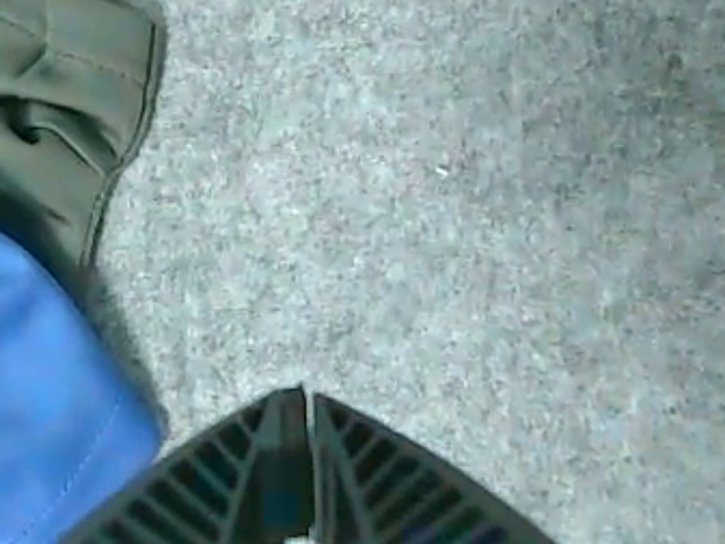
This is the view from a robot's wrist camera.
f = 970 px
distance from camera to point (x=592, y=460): 0.244 m
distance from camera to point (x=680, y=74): 0.238 m
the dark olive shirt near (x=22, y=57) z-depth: 0.246 m
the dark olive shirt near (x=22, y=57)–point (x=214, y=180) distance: 0.057 m
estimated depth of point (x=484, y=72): 0.244 m
